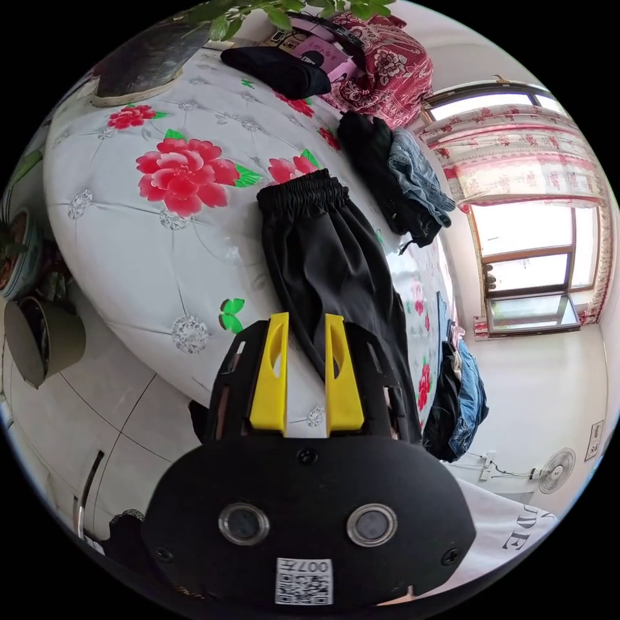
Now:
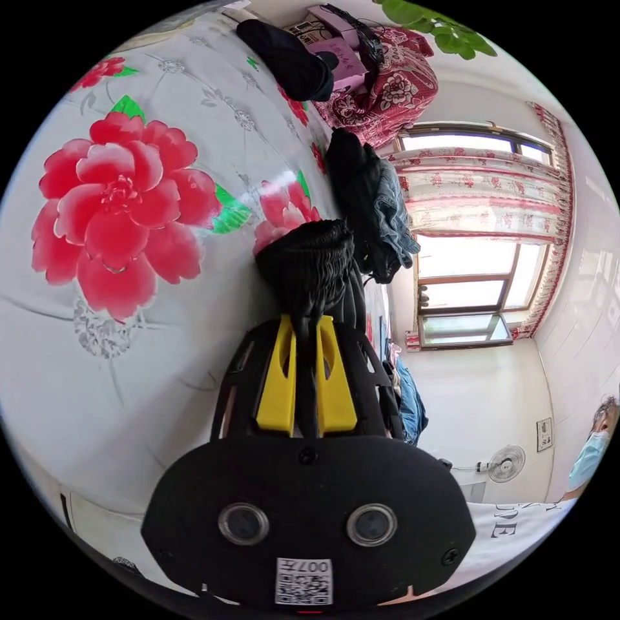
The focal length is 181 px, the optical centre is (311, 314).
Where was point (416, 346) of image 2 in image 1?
[485, 333]
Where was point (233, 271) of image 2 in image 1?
[248, 206]
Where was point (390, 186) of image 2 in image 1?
[402, 147]
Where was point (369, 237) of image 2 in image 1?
[394, 196]
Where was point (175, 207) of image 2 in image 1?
[212, 176]
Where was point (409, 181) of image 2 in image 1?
[448, 150]
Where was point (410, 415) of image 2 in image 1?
[469, 402]
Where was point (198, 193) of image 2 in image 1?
[225, 169]
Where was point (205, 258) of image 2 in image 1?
[230, 199]
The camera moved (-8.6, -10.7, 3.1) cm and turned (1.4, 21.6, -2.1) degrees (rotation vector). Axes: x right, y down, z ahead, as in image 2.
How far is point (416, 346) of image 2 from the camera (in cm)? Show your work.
Match in image 1: (485, 333)
Lens distortion: too large to triangulate
Estimated depth ≈ 260.5 cm
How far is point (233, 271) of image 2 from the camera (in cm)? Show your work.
Match in image 1: (248, 206)
Lens distortion: too large to triangulate
Estimated depth ≈ 13.4 cm
